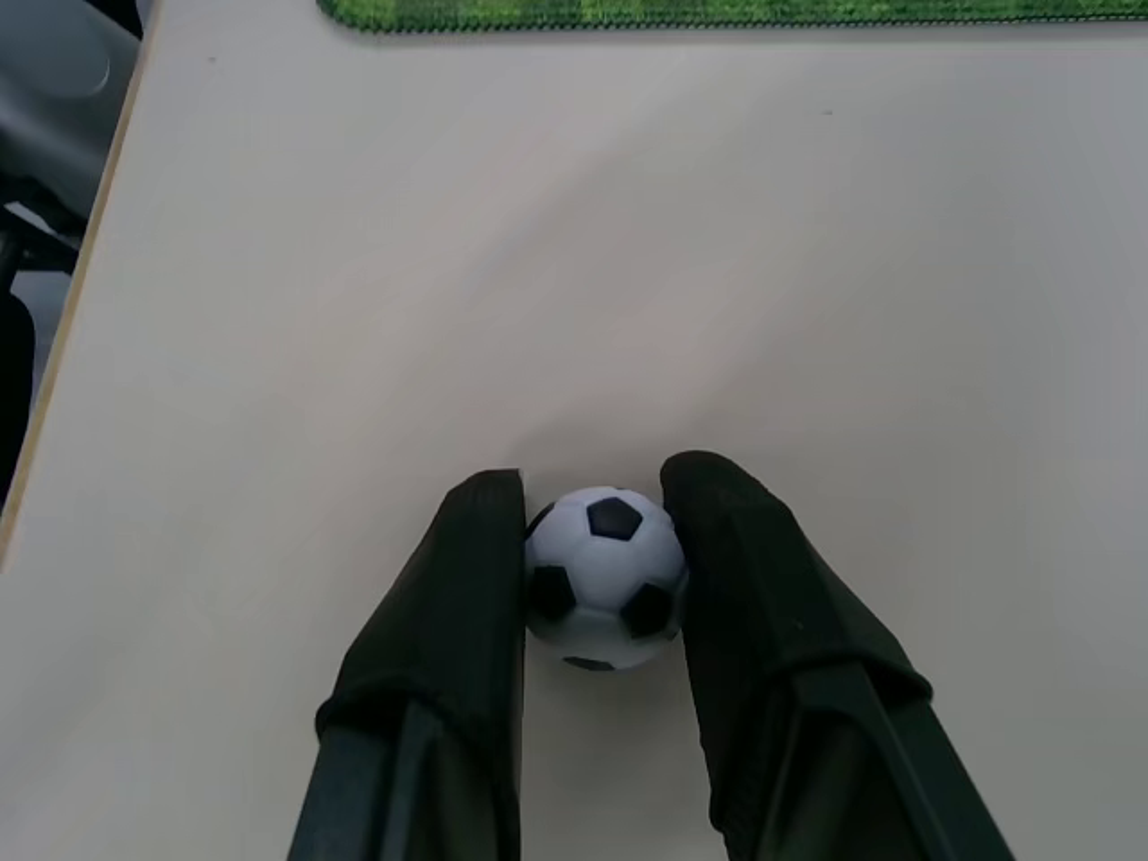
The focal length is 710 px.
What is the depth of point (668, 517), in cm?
8.6
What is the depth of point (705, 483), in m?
0.085
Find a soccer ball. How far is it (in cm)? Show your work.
Location: (603, 574)
Opposite edges: (607, 487), (607, 669)
Size in the image = 669 - 487 = 182 px
True size ≈ 2.1 cm
Depth = focal length * true size / size in the image = 710 * 2.1 / 182 = 8.2 cm
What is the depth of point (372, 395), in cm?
10.8
